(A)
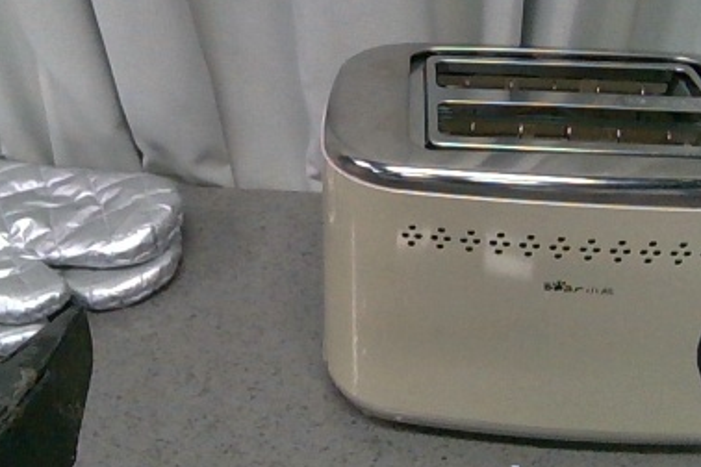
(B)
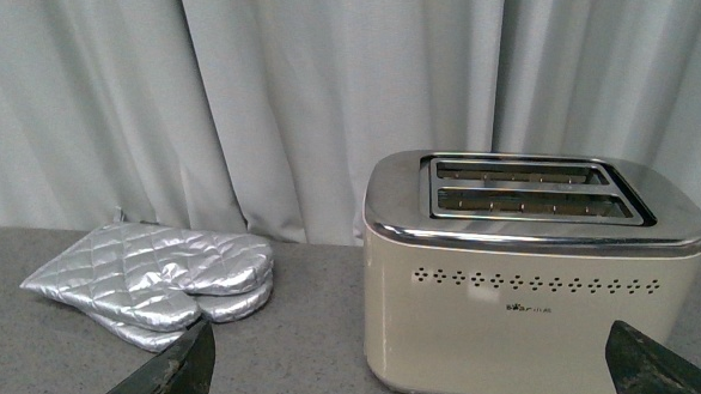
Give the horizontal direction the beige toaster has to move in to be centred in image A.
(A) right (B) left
(B)
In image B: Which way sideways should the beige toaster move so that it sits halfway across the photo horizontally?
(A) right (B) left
(B)
